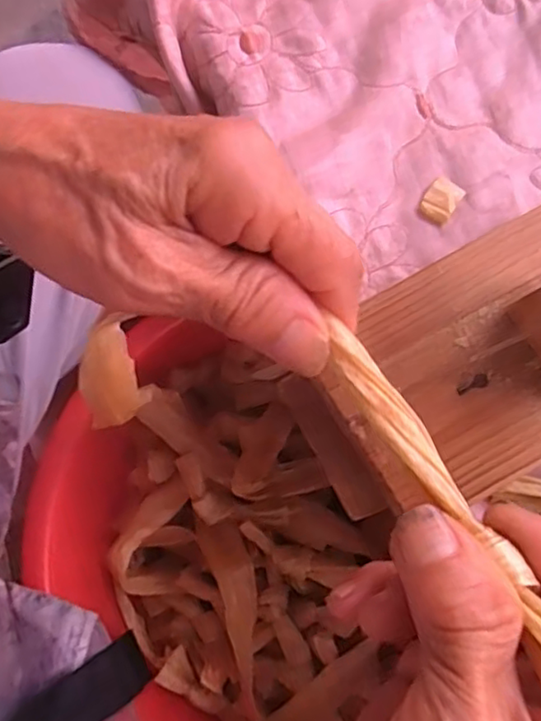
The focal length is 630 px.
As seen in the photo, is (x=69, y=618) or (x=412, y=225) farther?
(x=69, y=618)

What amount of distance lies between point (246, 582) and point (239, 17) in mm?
326

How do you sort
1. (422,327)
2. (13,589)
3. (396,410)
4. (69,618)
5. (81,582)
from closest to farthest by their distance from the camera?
1. (396,410)
2. (422,327)
3. (13,589)
4. (69,618)
5. (81,582)

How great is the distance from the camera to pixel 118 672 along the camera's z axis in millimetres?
372

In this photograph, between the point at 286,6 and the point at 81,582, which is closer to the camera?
the point at 286,6

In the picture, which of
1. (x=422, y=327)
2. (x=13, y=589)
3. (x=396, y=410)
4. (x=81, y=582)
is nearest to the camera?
(x=396, y=410)

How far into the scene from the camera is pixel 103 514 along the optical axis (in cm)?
45.6

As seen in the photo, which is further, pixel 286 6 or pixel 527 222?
pixel 286 6

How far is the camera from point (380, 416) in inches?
6.74

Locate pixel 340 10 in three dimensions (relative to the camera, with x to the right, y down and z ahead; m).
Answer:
(0.035, -0.177, 0.301)

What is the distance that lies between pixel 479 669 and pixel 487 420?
0.112 meters

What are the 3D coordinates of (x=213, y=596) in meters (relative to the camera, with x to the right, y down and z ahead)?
(-0.037, 0.157, 0.437)

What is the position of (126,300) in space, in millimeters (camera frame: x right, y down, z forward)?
(-36, -15, 157)

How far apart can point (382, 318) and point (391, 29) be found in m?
0.160

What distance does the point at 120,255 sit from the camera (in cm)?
15.0

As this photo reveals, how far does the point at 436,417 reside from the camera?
0.788 feet

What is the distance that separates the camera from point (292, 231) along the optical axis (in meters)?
0.157

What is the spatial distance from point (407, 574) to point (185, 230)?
0.102m

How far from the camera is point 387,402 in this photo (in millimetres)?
171

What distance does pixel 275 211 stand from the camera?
0.153 metres

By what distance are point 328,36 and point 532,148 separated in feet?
0.381

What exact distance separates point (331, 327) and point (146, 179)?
0.208ft

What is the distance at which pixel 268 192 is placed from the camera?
0.151m
